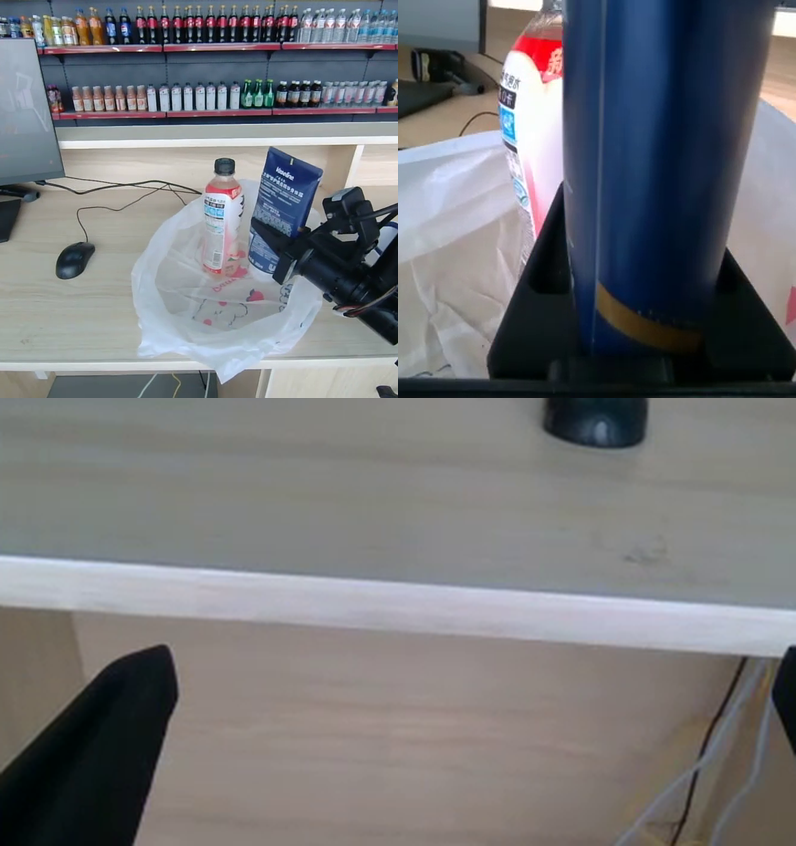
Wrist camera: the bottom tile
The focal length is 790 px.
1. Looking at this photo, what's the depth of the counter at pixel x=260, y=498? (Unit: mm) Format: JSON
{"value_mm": 308}
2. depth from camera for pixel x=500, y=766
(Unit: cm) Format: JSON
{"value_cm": 88.7}
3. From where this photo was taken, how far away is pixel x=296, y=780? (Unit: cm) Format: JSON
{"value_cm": 90.6}
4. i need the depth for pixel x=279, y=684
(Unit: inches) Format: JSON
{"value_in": 32.7}
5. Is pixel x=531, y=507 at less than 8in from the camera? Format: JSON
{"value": false}
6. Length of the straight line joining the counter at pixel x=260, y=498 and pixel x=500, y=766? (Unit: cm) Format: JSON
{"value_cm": 64.1}
